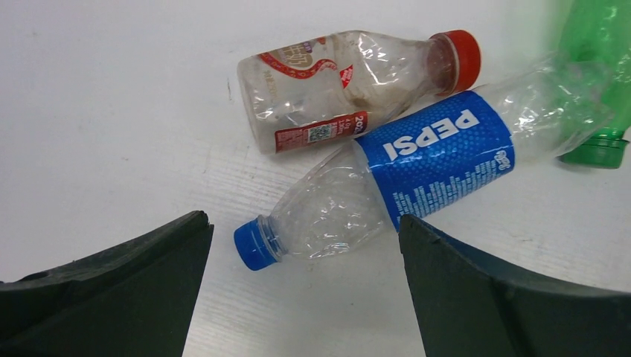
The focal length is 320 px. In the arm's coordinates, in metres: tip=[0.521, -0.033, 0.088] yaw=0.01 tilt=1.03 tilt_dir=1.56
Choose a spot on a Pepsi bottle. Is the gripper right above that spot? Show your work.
Pepsi bottle: pixel (416, 161)
Spot straight below the gripper: (303, 221)
Gap right in the image ~ 0.061 m
Gap up in the image ~ 0.032 m
Image right, in the arm's axes = (cos(yaw), sin(yaw)) = (cos(0.01), sin(0.01)) = (1.000, 0.010)
Image up, in the arm's axes = (-sin(yaw), cos(yaw)) = (-0.010, 1.000)
Move = gap right * image right + gap up * image up = 0.061 * (1.000, 0.010) + 0.032 * (-0.010, 1.000) = (0.061, 0.033) m
Target = tip + move = (0.521, -0.033) + (0.061, 0.033) = (0.582, 0.000) m
Distance to move = sqrt(0.061**2 + 0.033**2) = 0.069 m
Lined up (within 0.02 m)? 0.069 >= 0.02, so no
